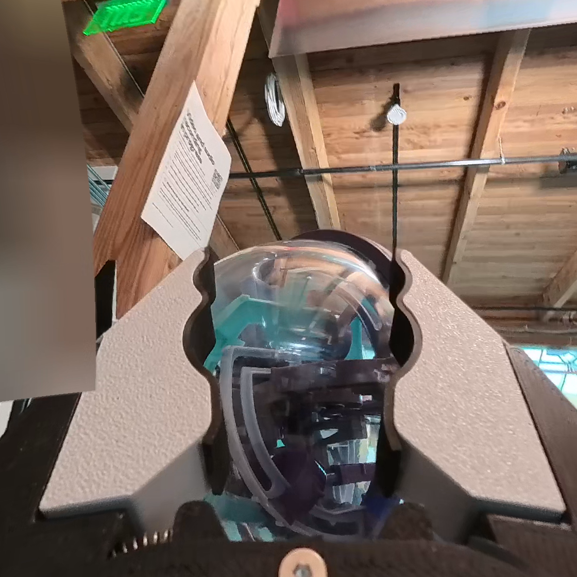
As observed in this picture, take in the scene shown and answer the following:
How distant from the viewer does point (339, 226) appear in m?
4.36

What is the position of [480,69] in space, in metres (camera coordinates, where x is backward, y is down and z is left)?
(-2.571, -1.383, -1.220)

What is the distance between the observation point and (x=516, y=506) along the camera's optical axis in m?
0.06

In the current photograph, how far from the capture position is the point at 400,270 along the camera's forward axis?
0.12 metres

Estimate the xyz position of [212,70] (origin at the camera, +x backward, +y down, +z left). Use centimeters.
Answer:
(-123.6, -64.6, 22.2)

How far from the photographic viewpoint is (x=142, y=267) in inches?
35.73

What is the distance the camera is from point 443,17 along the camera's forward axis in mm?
1350

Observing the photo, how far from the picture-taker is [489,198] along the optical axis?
3639 mm

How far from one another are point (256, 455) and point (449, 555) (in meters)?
0.09

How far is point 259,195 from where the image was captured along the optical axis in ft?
13.10

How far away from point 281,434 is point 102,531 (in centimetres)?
8.6

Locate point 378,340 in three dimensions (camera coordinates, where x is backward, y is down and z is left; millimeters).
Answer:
(-149, 19, -33)

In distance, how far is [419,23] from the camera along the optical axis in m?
1.36

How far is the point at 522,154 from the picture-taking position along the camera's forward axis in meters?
3.14
